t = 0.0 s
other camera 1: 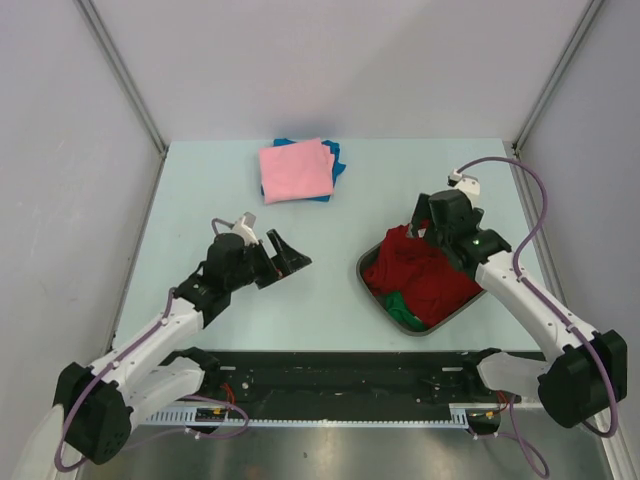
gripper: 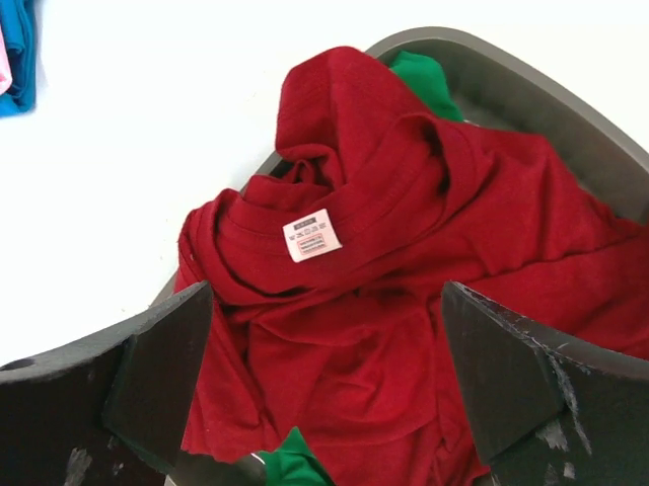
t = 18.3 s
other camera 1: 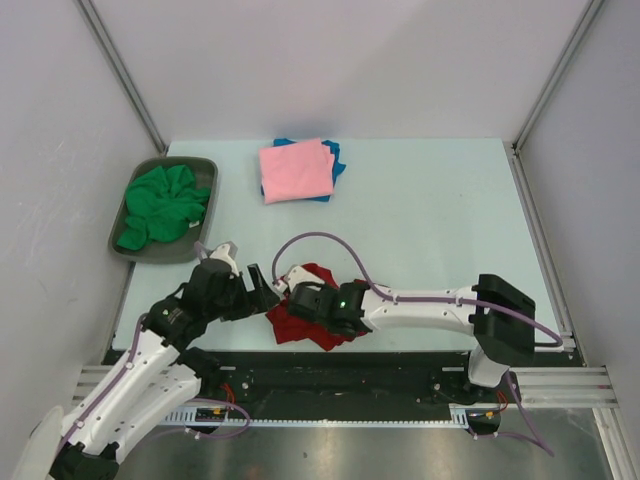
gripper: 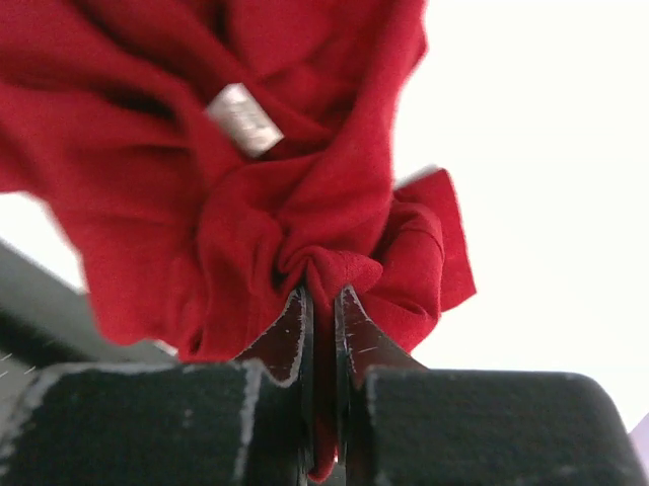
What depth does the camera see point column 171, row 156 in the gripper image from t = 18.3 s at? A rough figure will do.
17 centimeters
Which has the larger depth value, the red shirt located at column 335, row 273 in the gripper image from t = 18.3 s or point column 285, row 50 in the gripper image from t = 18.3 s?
point column 285, row 50 in the gripper image from t = 18.3 s
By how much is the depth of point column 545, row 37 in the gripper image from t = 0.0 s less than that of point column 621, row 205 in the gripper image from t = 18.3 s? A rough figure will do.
5 centimeters
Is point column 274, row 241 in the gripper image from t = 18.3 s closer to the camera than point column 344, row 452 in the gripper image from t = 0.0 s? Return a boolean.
true
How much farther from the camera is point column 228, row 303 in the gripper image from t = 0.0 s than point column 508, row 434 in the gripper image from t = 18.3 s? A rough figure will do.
22 centimeters
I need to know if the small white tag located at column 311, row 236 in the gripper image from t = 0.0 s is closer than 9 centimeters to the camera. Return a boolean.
false
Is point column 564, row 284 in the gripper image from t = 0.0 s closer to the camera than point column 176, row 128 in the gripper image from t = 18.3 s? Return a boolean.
false
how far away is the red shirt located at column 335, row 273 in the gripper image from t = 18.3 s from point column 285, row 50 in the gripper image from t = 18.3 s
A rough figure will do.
9 centimeters
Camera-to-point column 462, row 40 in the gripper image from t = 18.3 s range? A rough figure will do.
24 centimeters
